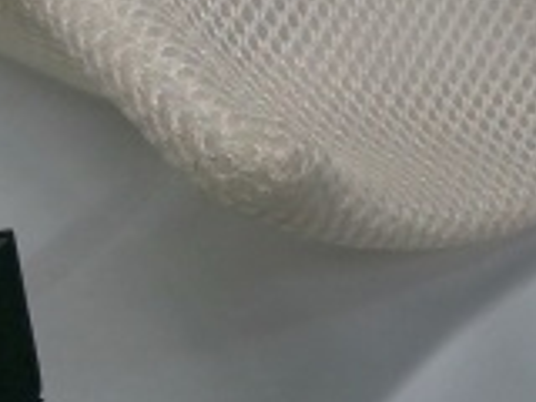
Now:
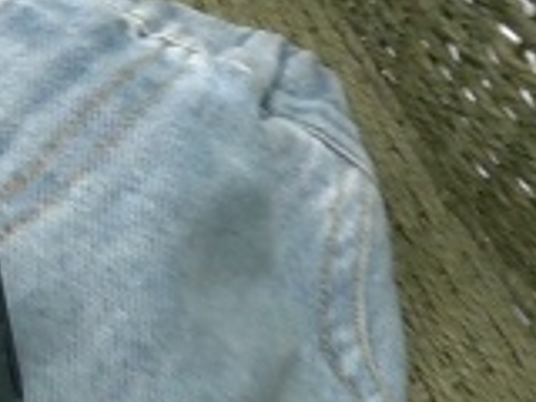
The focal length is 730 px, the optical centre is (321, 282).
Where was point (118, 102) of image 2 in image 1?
out of view
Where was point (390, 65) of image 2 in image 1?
out of view
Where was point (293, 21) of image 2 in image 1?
out of view
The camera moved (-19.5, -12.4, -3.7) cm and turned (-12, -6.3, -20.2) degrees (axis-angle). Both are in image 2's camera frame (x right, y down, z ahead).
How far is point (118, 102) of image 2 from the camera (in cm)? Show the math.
Match in image 1: out of view, so can't triangulate
Depth by eye ≈ 11.6 cm
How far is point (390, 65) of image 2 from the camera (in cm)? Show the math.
Match in image 1: out of view, so can't triangulate
Depth by eye ≈ 23.1 cm
